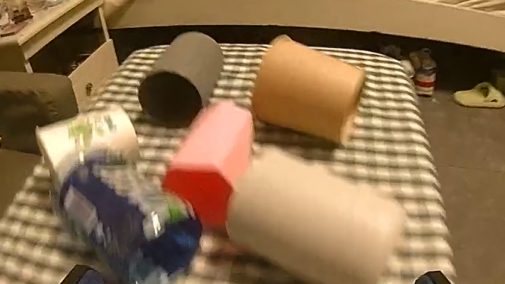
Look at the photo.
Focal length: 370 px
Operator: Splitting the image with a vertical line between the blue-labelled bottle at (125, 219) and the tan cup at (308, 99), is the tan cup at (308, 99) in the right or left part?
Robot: Right.
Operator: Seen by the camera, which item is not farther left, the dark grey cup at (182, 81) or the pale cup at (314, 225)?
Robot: The pale cup.
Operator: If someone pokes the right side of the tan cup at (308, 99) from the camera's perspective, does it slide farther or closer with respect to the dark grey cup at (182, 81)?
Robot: Closer.
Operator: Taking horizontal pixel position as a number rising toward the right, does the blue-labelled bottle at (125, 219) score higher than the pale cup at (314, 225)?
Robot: No.
